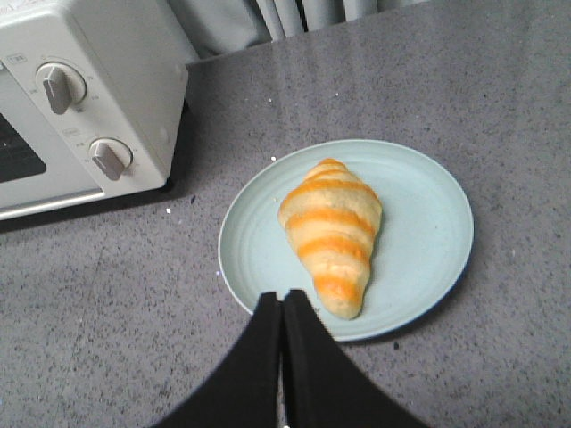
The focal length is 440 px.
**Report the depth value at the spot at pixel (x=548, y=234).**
33 cm

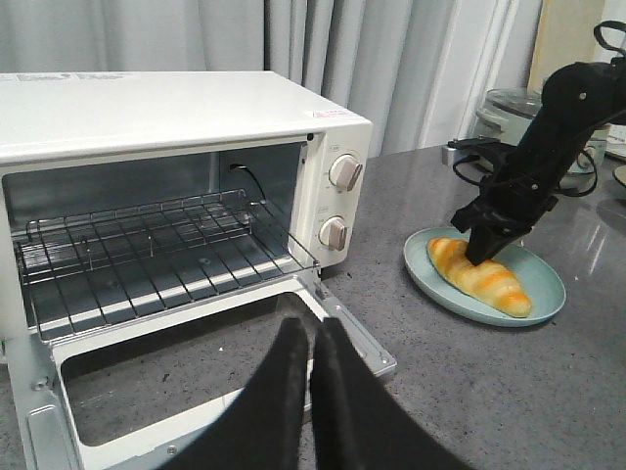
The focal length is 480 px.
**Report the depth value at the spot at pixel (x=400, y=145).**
101 cm

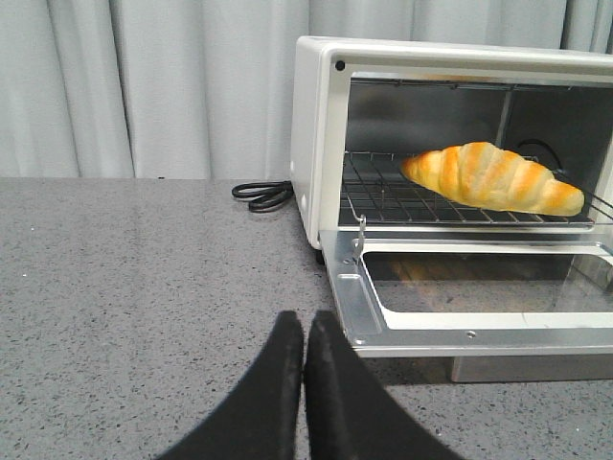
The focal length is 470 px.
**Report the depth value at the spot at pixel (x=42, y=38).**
59 cm

